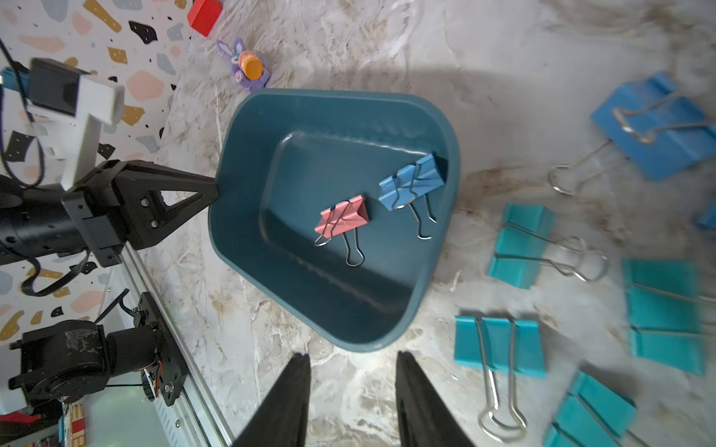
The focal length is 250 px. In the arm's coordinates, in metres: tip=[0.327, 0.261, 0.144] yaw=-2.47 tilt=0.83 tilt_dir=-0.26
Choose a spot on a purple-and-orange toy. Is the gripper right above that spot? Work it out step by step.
Purple-and-orange toy: pixel (248, 65)
Spot straight below the gripper: (441, 314)
Error right in the image ≈ -0.209 m
Error up in the image ≈ 0.267 m
Image right, in the arm's axes = (cos(yaw), sin(yaw)) = (cos(-2.47), sin(-2.47)) = (-0.783, -0.622)
Image up, in the arm's axes = (-sin(yaw), cos(yaw)) = (0.622, -0.783)
Move = error right × image right + error up × image up = -0.209 × (-0.783, -0.622) + 0.267 × (0.622, -0.783) = (0.330, -0.079) m
New position = tip + move = (0.327, 0.261) + (0.330, -0.079) = (0.657, 0.182) m
Distance to move = √(0.330² + (-0.079)²) = 0.339 m
Lined up (within 0.02 m)? 0.339 ≥ 0.02, so no
